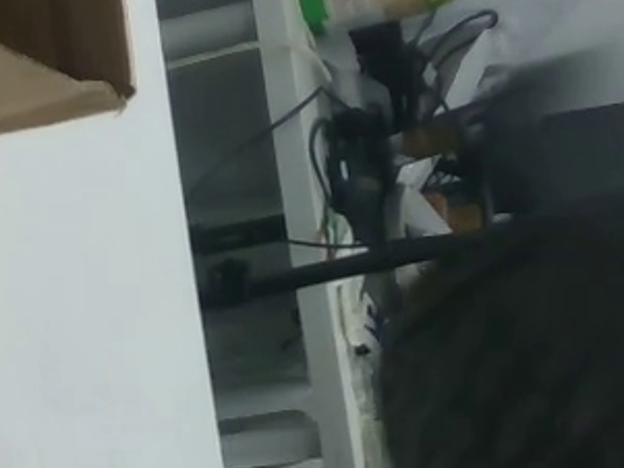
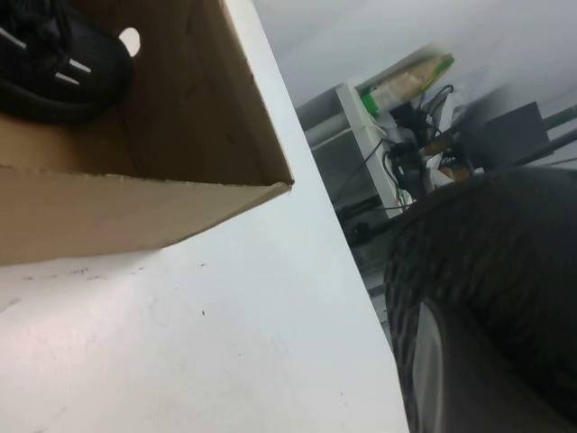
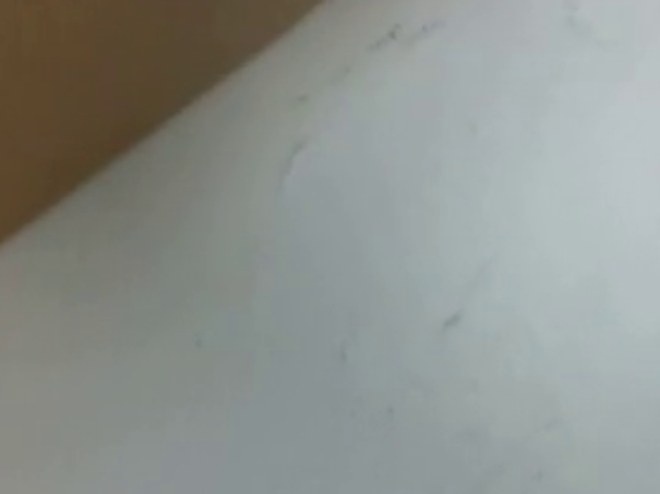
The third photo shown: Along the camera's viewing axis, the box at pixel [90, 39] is 14 inches out.
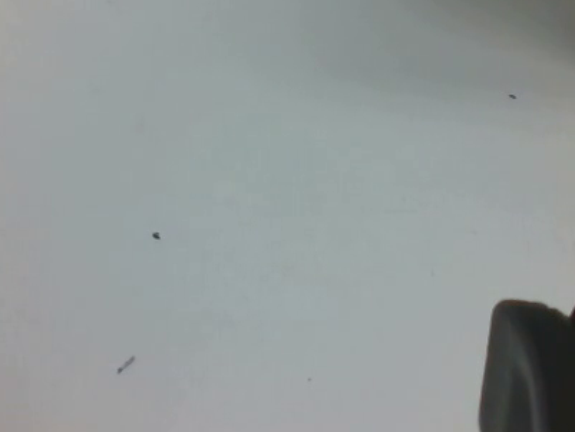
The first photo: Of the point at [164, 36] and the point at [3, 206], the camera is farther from the point at [164, 36].
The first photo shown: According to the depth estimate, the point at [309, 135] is 49 inches from the camera.
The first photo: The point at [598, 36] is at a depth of 67 inches.
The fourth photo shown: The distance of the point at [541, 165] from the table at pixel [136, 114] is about 6 inches.
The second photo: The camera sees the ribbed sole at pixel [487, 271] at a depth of 5 inches.
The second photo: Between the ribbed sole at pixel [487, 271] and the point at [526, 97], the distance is 74 inches.
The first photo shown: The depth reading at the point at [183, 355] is 30 inches.
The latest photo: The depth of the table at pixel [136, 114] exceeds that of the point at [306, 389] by 3 inches.
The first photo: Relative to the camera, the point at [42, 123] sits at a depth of 15 inches.
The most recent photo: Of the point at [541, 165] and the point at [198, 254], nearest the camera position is the point at [198, 254].
